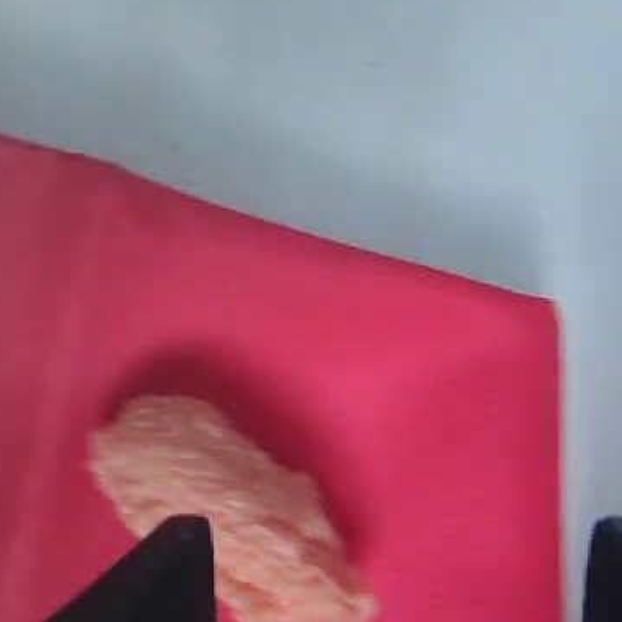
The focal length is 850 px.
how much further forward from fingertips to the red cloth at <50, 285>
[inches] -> Still 3.8in.
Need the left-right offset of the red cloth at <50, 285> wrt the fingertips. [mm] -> Estimate: 82mm left.
